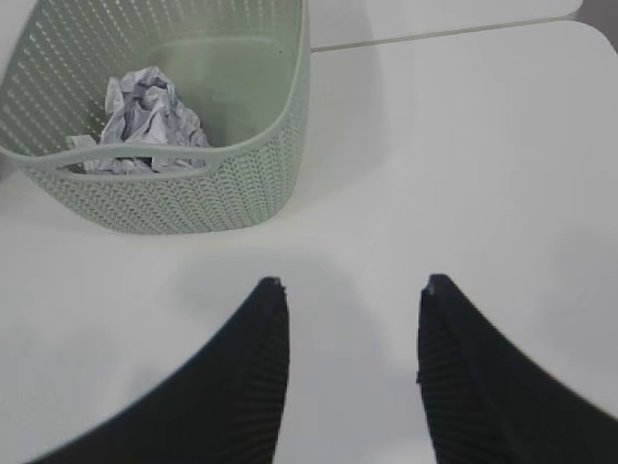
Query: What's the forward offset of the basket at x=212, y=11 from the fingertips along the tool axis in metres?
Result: 0.333 m forward.
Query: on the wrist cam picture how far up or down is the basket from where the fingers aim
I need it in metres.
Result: About 0.017 m up.
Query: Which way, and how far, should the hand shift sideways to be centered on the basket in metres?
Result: Approximately 0.099 m left.
